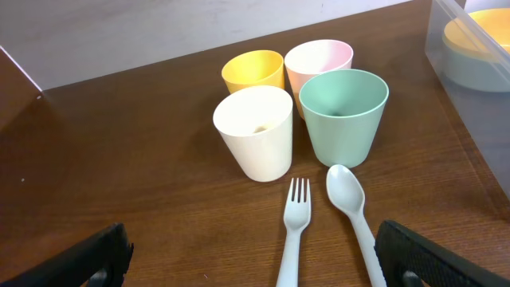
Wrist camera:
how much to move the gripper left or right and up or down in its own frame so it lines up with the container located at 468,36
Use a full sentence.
The alignment correction needed for the container located at 468,36 in the gripper's frame is 19.9cm to the right and 5.8cm up.
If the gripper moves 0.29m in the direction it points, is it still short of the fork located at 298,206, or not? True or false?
false
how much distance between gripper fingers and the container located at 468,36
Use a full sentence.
From the end effector fingertips to the container located at 468,36 it is 28.2cm.
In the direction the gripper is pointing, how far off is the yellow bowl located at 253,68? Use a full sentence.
Moving straight along its axis, the tool tip reaches the level of the yellow bowl located at 253,68 after 28.4cm.
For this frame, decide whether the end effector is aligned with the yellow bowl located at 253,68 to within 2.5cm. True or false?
true
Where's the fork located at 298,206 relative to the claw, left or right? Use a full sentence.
From the hand's current position, the fork located at 298,206 is to the right.
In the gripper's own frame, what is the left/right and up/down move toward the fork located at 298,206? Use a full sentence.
To center the fork located at 298,206 on the tool axis, the gripper moves 4.2cm to the right and 9.4cm down.
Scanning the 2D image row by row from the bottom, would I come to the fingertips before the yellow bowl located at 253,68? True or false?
True.
